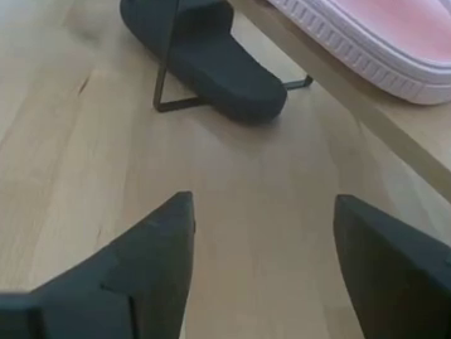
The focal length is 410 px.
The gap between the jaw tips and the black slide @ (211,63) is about 12.3 inches.
